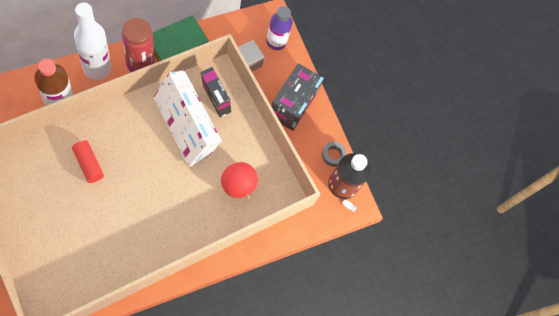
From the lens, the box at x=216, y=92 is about 4.7 feet away.
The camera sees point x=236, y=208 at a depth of 4.7 feet.
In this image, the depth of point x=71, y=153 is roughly 4.7 feet.
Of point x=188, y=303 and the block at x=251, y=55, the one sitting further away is point x=188, y=303.
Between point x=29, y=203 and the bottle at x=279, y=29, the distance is 2.1 feet.
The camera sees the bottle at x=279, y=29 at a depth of 4.9 feet.
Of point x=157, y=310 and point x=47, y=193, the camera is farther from point x=157, y=310.
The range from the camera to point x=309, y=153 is 4.9 feet.
